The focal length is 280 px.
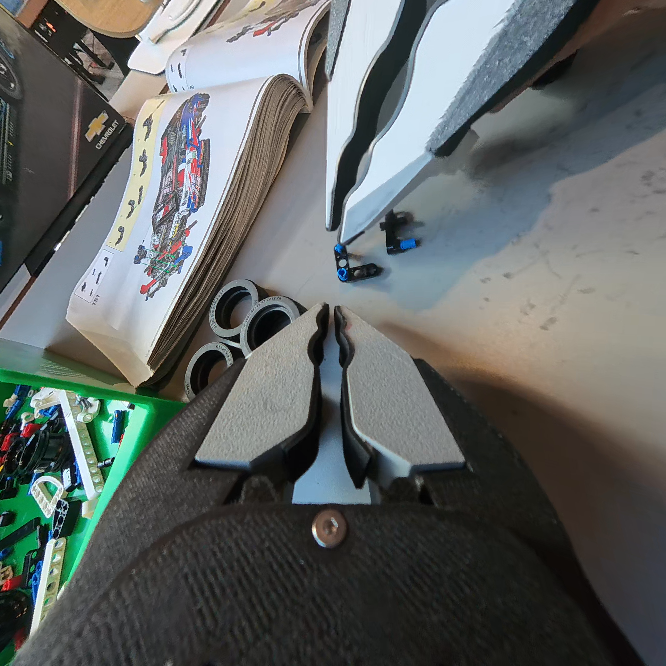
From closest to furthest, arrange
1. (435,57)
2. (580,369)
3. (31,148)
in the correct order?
(435,57) → (580,369) → (31,148)

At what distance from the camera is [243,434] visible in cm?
7.0

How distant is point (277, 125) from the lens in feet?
0.69

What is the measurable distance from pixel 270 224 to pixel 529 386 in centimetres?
19.5

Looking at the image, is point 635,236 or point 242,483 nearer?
point 242,483

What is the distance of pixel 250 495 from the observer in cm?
5.8

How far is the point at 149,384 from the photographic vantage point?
0.20 m

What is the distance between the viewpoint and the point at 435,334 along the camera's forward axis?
141 mm

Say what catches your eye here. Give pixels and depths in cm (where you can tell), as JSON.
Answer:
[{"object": "green parts tray", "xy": [119, 443]}, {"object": "worktop", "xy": [540, 252], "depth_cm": 13.2}]

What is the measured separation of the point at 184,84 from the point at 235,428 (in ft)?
1.24

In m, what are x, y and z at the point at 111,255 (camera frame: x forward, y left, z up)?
(0.287, 0.227, 0.080)

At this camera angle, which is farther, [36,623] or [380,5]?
[36,623]

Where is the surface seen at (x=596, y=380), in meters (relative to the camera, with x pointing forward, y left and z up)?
(0.111, -0.105, -0.019)

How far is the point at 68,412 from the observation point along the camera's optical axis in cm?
22.4

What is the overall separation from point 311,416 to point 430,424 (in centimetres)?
3.2

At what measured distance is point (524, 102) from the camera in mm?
157

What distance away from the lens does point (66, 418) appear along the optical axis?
0.22 metres

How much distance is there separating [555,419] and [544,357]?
2.5 cm
